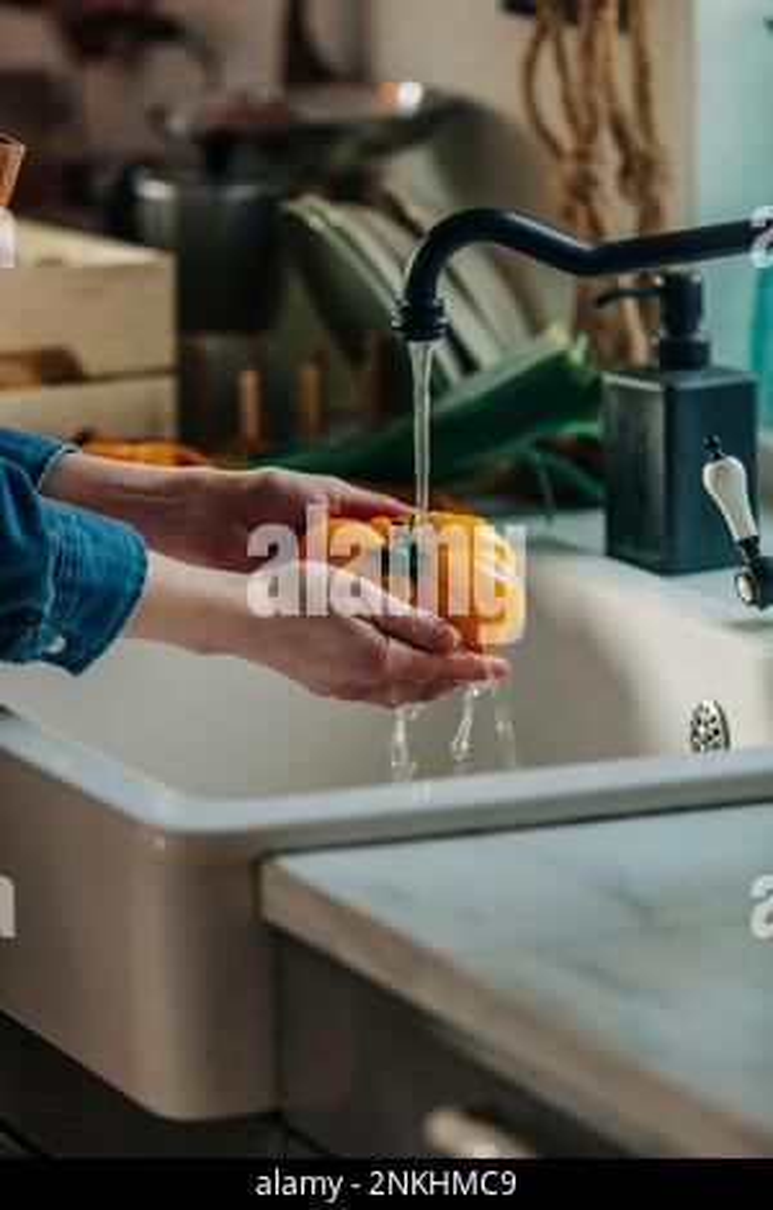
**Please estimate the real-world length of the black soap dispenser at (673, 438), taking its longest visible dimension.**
0.6 feet

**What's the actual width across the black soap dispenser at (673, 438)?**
0.3 feet

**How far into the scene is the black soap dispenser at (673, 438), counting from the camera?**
9.0 feet

